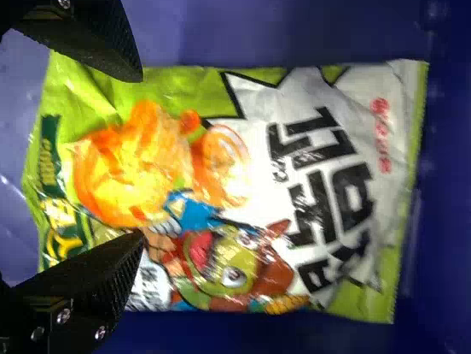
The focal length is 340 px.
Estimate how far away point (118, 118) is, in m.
0.182
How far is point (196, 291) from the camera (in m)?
0.186
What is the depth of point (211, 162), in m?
0.176
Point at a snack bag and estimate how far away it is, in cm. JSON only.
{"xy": [264, 179], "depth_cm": 17.9}
